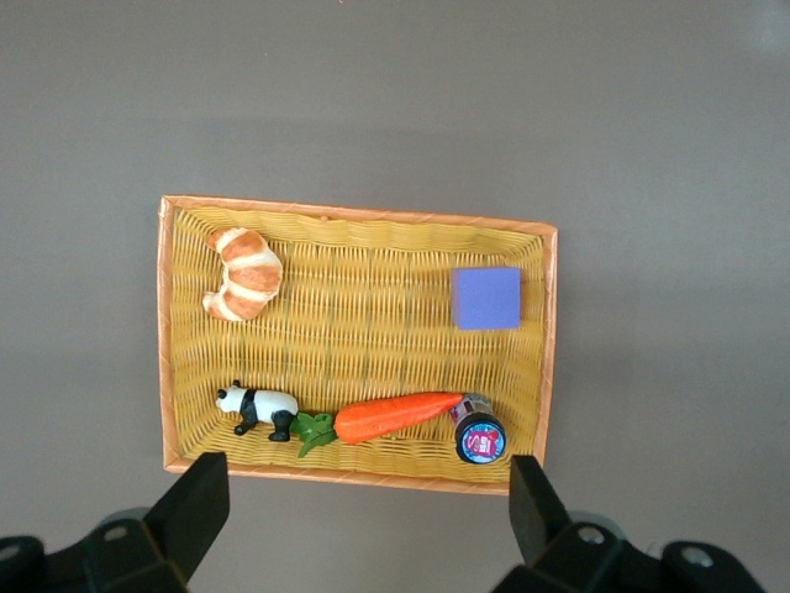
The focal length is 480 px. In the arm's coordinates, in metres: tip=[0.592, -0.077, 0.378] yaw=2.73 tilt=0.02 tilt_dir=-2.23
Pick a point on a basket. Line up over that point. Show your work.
Basket: pixel (358, 328)
Spot straight below the gripper: (388, 334)
Offset right in the picture ≈ -0.034 m
Offset up in the picture ≈ 0.008 m
Picture right, in the arm's axes = (cos(yaw), sin(yaw)) = (cos(2.73), sin(2.73)) = (-0.916, 0.400)
Picture up, in the arm's axes = (-sin(yaw), cos(yaw)) = (-0.400, -0.916)
Move = offset right × picture right + offset up × picture up = -0.034 × (-0.916, 0.400) + 0.008 × (-0.400, -0.916) = (0.028, -0.021) m
Target = tip + move = (0.592, -0.077) + (0.028, -0.021) = (0.620, -0.098) m
Length of the move = √(0.028² + (-0.021)²) = 0.035 m
Lined up already (within 0.02 m)? 0.035 ≥ 0.02, so no
